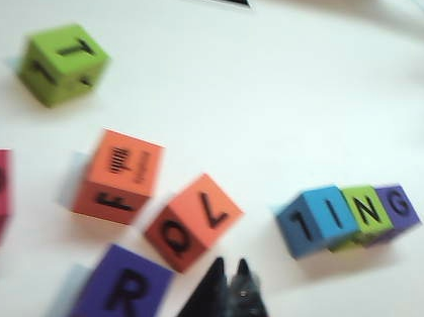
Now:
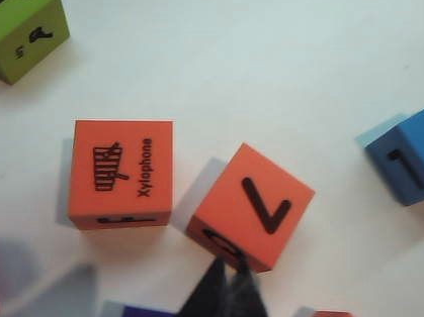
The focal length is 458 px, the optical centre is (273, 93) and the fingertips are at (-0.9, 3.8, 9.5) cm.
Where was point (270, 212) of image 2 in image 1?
[213, 216]
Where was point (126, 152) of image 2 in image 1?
[132, 156]
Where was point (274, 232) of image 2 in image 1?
[214, 228]
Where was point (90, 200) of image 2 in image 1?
[104, 175]
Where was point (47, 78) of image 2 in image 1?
[73, 112]
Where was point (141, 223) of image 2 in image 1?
[116, 213]
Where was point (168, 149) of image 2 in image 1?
[158, 162]
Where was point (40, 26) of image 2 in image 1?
[86, 77]
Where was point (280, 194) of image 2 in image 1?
[222, 208]
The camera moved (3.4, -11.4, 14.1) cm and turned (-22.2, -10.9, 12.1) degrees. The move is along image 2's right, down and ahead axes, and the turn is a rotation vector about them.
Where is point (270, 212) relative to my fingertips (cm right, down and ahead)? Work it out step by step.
Same point in image 1: (213, 216)
Lens distortion: small
Without the rotation = (213, 216) rotated by (22.2, 10.9, -12.1) degrees = (309, 36)
Parallax in y = 36 - 212 = -176 px
Pixels from centre = 36 - 93 = -57 px
Depth = (focal length * move down - pixels from centre * move ahead) / parallax = (458 * (-11.4) - (-57) * 14.1) / (-176) = (-5221.2 - (-803.7)) / (-176) = -4417.5 / (-176) = 25.1 cm
Right of the camera = (x - centre x) * depth / focal length = (270 - 273) * 25.1 / 458 = -0.2 cm
Down from the camera = (y - centre y) * depth / focal length = (212 - 93) * 25.1 / 458 = 6.5 cm
From the fingertips = (right, down, depth) - fingertips = (-0.2, 6.5, 25.1) - (-0.9, 3.8, 9.5) = (0.7, 2.7, 15.6) cm
Between the fingers? no
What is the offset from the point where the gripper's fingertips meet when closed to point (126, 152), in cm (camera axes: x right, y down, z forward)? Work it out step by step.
Same point in image 1: (132, 156)
Lens distortion: small
Without the rotation = (132, 156) rotated by (22.2, 10.9, -12.1) degrees = (219, -4)
Parallax in y = -4 - 152 = -156 px
Pixels from centre = -4 - 93 = -97 px
Depth = (focal length * move down - pixels from centre * move ahead) / parallax = (458 * (-11.4) - (-97) * 14.1) / (-156) = (-5221.2 - (-1367.7)) / (-156) = -3853.5 / (-156) = 24.7 cm
Right of the camera = (x - centre x) * depth / focal length = (126 - 273) * 24.7 / 458 = -7.9 cm
Down from the camera = (y - centre y) * depth / focal length = (152 - 93) * 24.7 / 458 = 3.2 cm
From the fingertips = (right, down, depth) - fingertips = (-7.9, 3.2, 24.7) - (-0.9, 3.8, 9.5) = (-7.0, -0.6, 15.2) cm
Between the fingers? no
